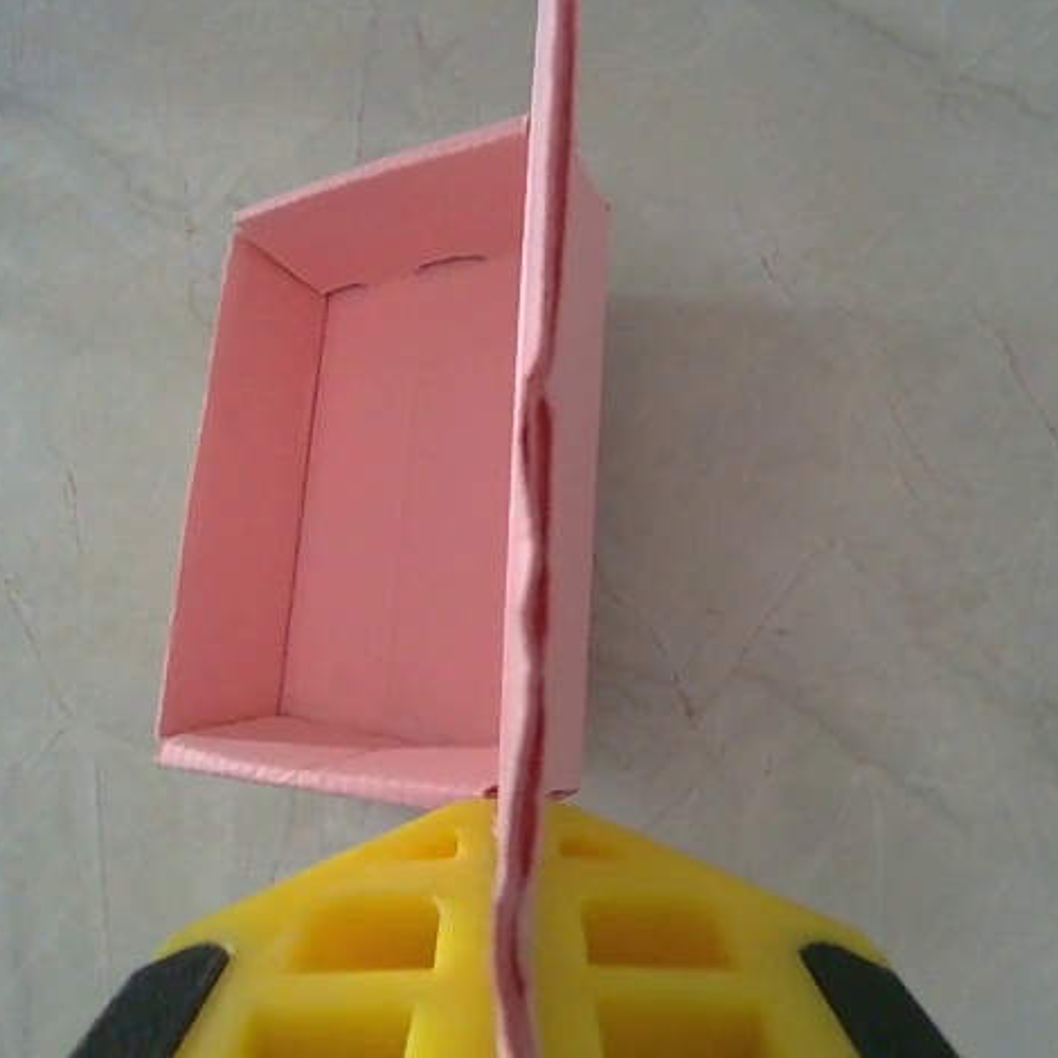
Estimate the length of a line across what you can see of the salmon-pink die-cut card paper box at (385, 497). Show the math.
True size ≈ 15.0 cm
Edge pixels: (366, 796), (408, 153)
Apparent size = sqrt((408 - 366)^2 + (796 - 153)^2) = 644 px
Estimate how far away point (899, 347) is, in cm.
23.6
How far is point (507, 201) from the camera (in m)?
0.221
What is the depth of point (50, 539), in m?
0.303
